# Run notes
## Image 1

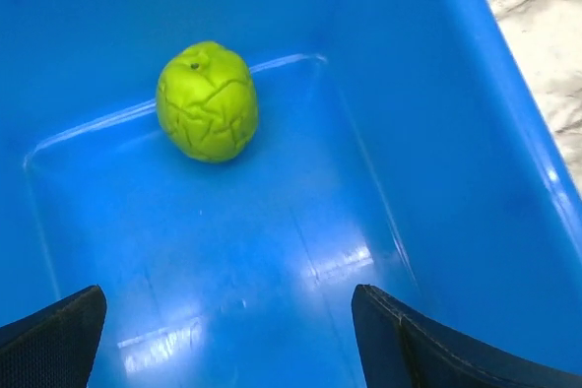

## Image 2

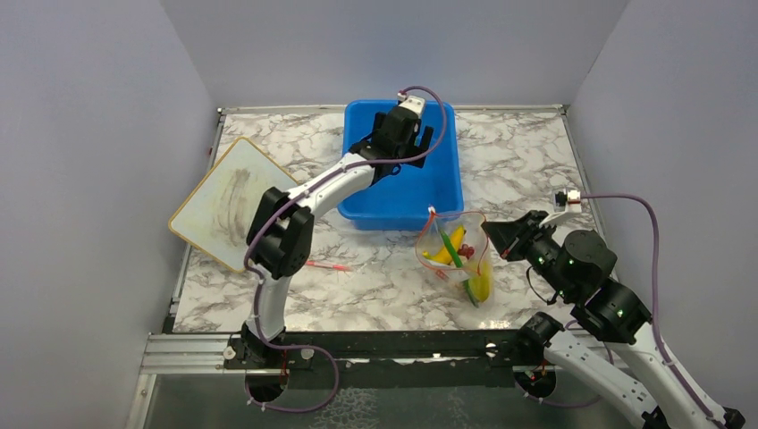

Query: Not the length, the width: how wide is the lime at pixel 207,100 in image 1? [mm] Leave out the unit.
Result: 62
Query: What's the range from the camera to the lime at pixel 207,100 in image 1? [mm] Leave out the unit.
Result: 247
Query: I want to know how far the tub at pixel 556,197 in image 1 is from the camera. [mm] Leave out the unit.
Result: 173
